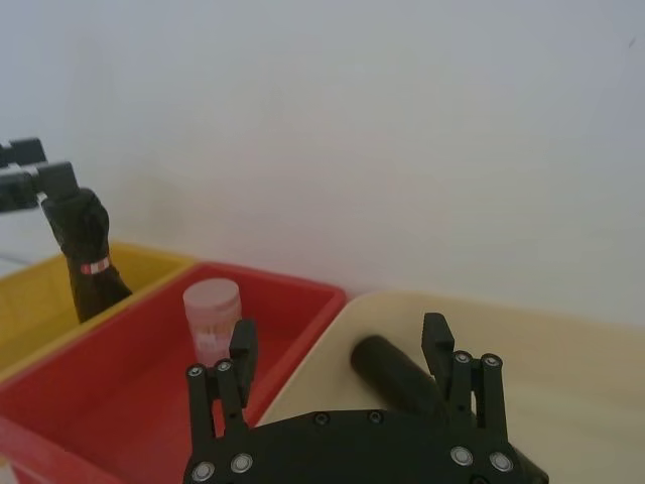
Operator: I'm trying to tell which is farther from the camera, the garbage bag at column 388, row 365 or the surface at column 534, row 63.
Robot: garbage bag at column 388, row 365
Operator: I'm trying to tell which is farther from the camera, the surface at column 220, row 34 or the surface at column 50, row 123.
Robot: surface at column 50, row 123
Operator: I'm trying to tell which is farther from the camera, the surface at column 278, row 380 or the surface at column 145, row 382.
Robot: surface at column 145, row 382
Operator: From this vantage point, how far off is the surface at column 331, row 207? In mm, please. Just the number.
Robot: 371
